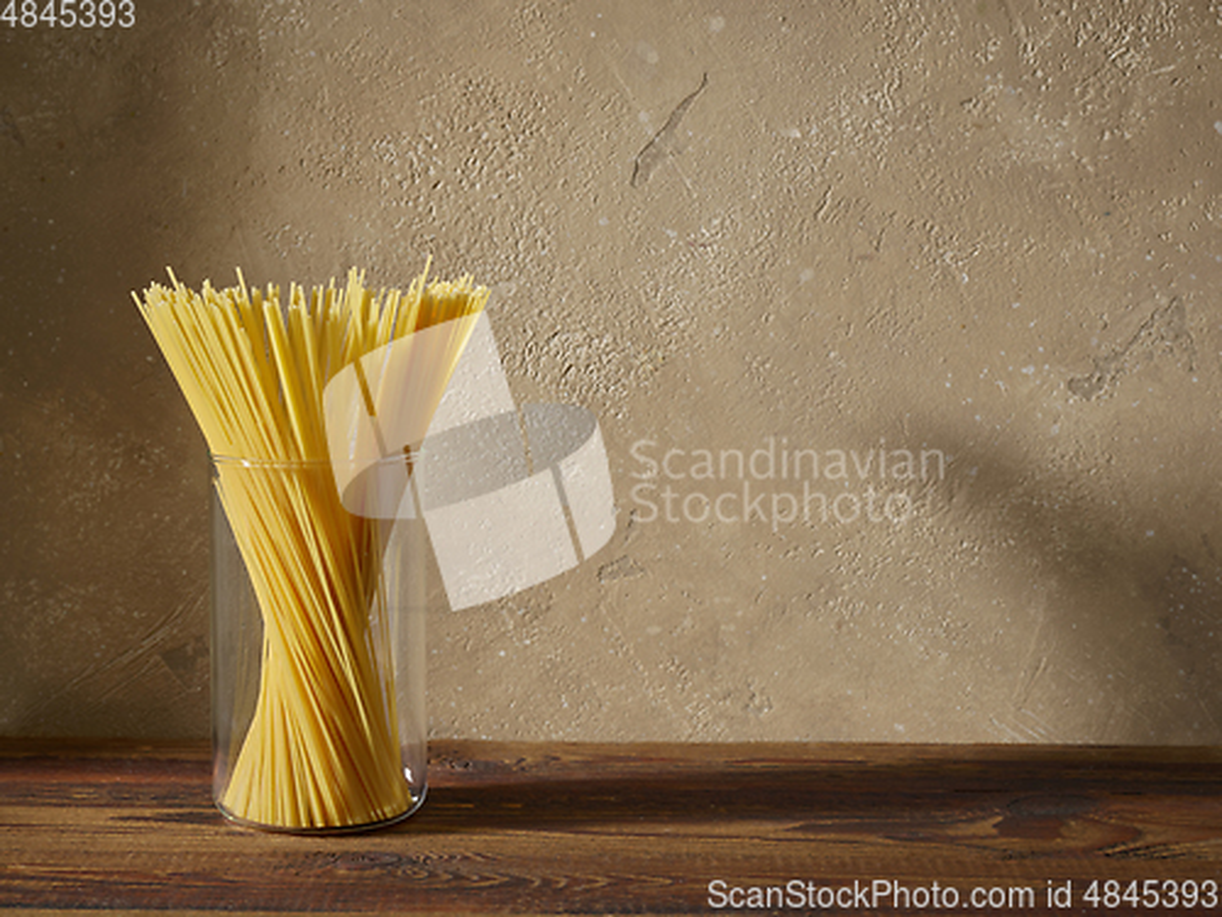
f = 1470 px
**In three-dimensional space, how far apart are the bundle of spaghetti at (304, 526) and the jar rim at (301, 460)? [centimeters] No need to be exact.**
3

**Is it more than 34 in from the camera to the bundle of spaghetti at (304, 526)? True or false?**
False

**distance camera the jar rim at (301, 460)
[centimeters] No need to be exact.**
66

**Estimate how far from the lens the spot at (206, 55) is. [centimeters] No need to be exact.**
79

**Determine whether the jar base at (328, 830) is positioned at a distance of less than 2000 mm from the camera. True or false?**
True

